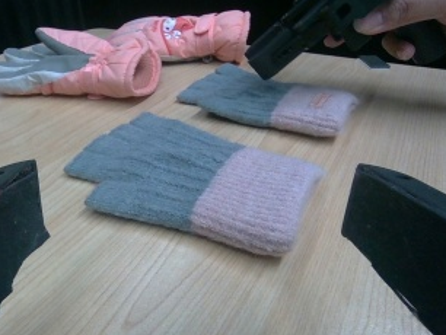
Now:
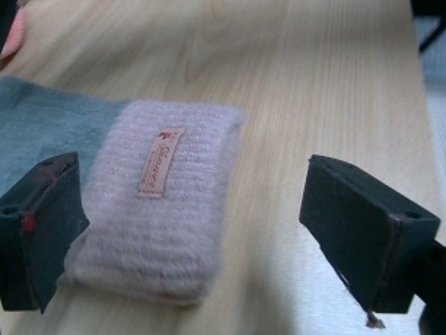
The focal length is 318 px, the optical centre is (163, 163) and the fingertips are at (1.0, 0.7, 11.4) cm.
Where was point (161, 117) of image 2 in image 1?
[263, 159]
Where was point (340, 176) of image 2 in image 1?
[400, 190]
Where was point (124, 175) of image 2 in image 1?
[236, 186]
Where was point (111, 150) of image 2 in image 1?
[227, 170]
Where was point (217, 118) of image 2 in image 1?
[304, 169]
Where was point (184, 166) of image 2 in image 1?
[279, 188]
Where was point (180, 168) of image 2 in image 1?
[276, 188]
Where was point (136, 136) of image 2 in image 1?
[245, 166]
